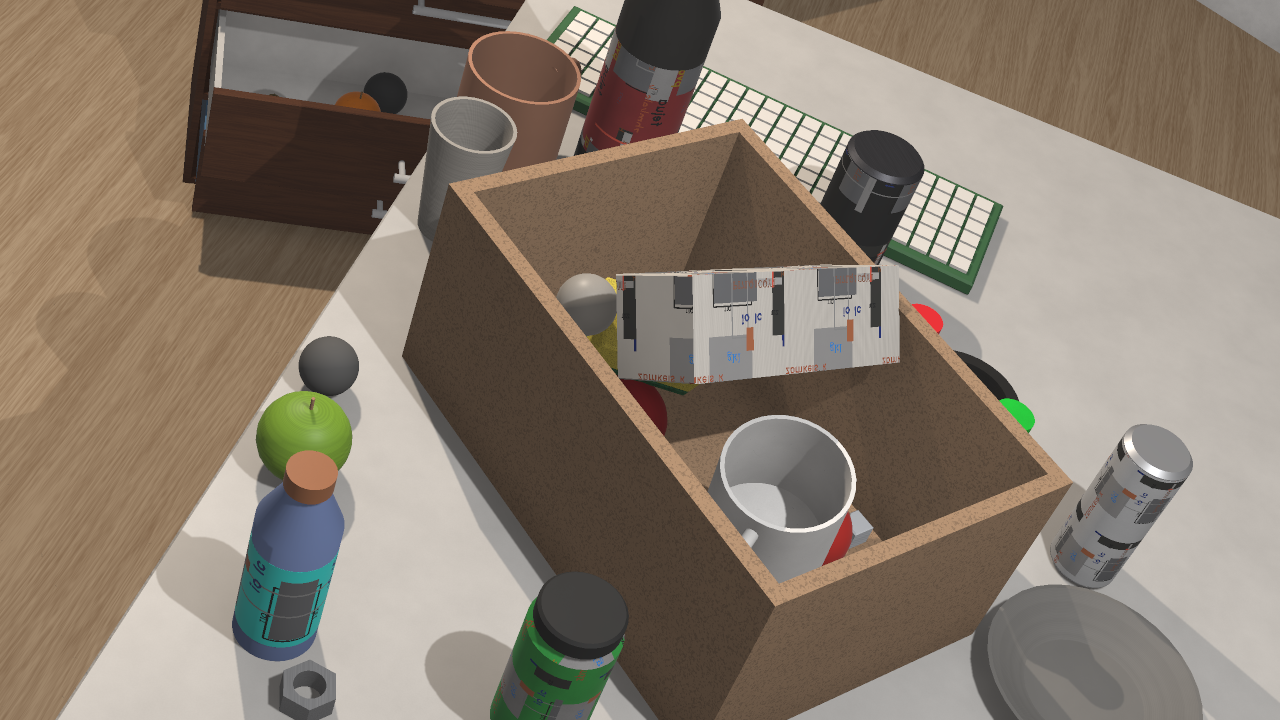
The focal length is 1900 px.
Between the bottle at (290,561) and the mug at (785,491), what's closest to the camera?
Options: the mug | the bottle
the bottle
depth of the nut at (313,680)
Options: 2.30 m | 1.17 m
1.17 m
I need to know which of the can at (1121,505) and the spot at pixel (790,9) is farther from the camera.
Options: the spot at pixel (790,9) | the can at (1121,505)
the spot at pixel (790,9)
